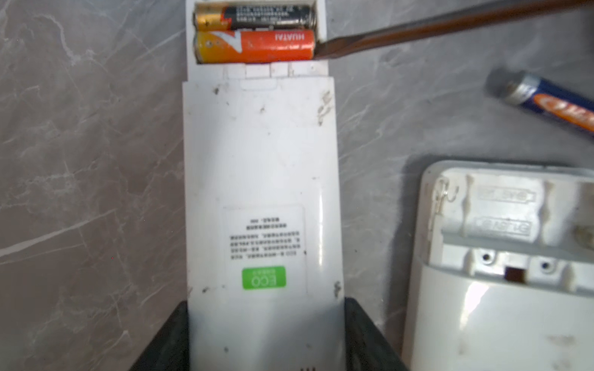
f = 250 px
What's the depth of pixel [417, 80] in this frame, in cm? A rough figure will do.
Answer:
10
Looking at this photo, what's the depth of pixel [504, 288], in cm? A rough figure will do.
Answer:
9
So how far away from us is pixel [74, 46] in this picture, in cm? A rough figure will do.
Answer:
13
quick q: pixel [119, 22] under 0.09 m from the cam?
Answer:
no
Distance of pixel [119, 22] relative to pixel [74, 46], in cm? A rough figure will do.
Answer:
3
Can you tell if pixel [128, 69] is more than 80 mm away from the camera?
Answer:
yes
